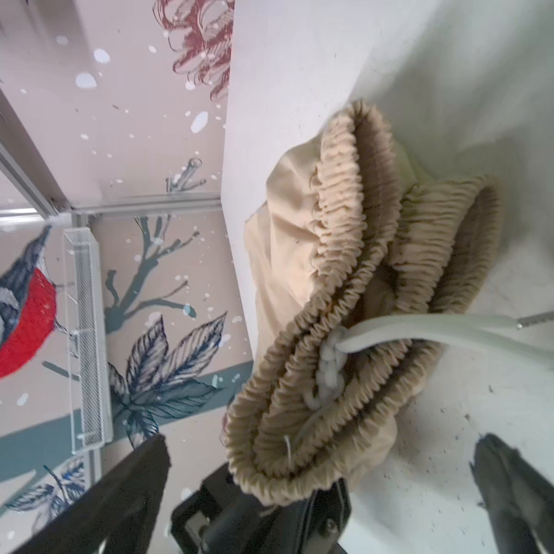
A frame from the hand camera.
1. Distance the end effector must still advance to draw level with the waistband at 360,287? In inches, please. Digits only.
1.5
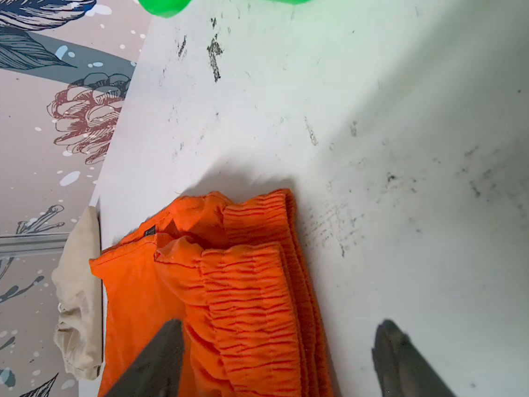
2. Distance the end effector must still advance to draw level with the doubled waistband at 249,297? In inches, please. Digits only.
2.3
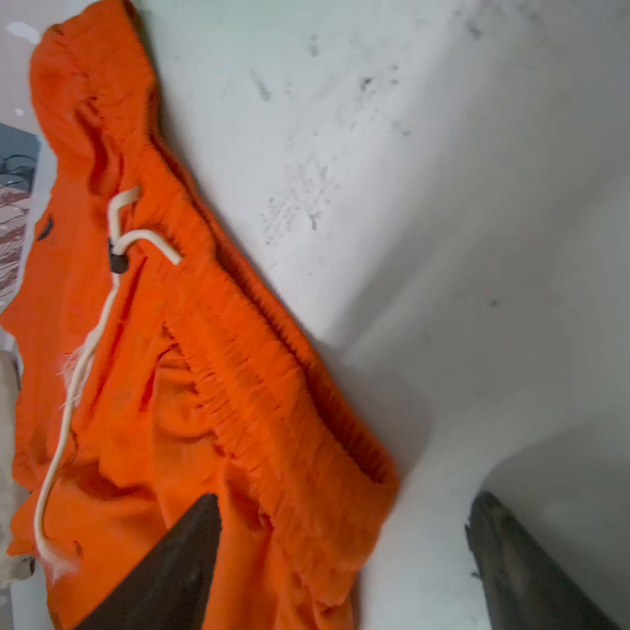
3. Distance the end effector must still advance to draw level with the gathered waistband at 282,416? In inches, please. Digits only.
1.5
